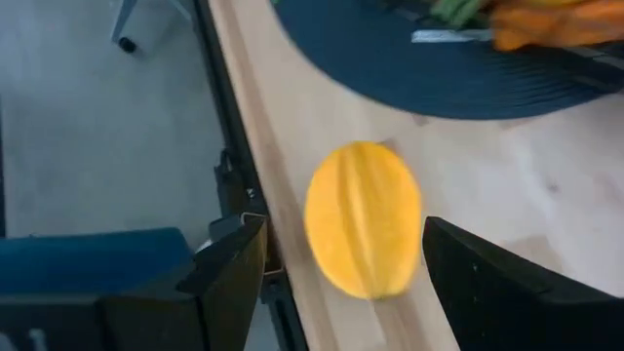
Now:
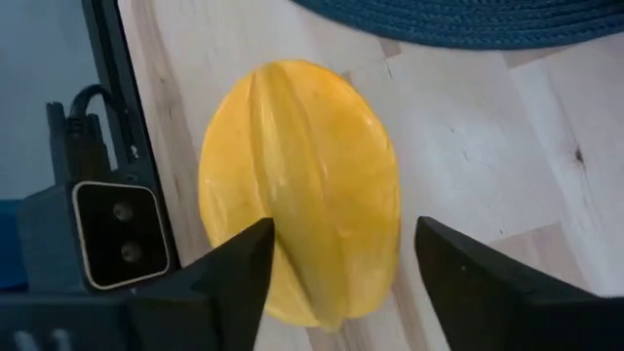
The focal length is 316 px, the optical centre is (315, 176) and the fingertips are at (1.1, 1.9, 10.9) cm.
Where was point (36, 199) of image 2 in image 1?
[221, 222]
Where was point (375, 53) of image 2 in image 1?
[411, 123]
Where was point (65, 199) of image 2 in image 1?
[238, 222]
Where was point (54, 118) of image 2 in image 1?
[217, 174]
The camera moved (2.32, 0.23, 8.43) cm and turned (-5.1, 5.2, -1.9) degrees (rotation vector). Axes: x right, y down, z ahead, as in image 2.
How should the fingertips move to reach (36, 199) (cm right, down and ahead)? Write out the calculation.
In image 1: (221, 222)
Lens distortion: small
Corrected for the turn = (221, 222) rotated by (5.1, -5.2, 1.9) degrees = (189, 191)
Parallax in x = 189 − 36 = 153 px
Pixels from centre = 189 − 315 = -126 px
Depth = (focal length × move right − pixels from centre × move ahead) / parallax = (316 × 2.32 − (-126) × 8.43) / 153 = (733.12 − (-1062.18)) / 153 = 1795.3 / 153 = 11.7 cm
Right of the camera ≈ -10.5 cm
Down from the camera ≈ 0.9 cm
Offset = (right, down, depth) − fingertips = (-10.5, 0.9, 11.7) − (1.1, 1.9, 10.9) = (-11.6, -1.0, 0.8) cm
Between the fingers? no
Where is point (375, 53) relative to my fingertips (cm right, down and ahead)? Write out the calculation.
In image 1: (411, 123)
Lens distortion: small
Corrected for the turn = (411, 123) rotated by (5.1, -5.2, 1.9) degrees = (384, 98)
Parallax in y = 98 − 53 = 45 px
Pixels from centre = 98 − 176 = -78 px
Depth = (focal length × move down − pixels from centre × move ahead) / parallax = (316 × 0.23 − (-78) × 8.43) / 45 = (72.68 − (-657.54)) / 45 = 730.22 / 45 = 16.2 cm
Right of the camera = (x − centre x) × depth / focal length = (375 − 315) × 16.2 / 316 = 3.1 cm
Down from the camera = (y − centre y) × depth / focal length = (53 − 176) × 16.2 / 316 = -6.3 cm
Offset = (right, down, depth) − fingertips = (3.1, -6.3, 16.2) − (1.1, 1.9, 10.9) = (2.0, -8.2, 5.3) cm
Between the fingers? no
